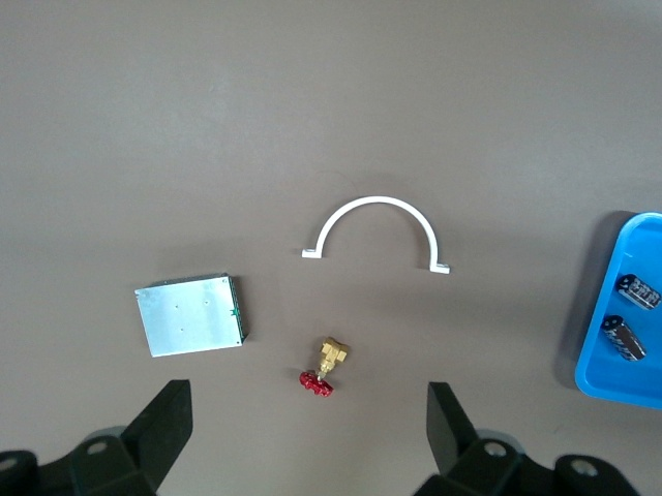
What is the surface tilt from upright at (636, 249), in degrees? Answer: 89 degrees
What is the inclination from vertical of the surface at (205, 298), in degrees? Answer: 90 degrees
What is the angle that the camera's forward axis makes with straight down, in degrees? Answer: 10 degrees
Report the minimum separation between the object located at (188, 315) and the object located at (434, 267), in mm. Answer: 100 millimetres
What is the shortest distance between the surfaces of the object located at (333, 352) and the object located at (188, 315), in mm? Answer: 108 millimetres
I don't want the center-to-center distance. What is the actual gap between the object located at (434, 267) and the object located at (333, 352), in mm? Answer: 117 millimetres
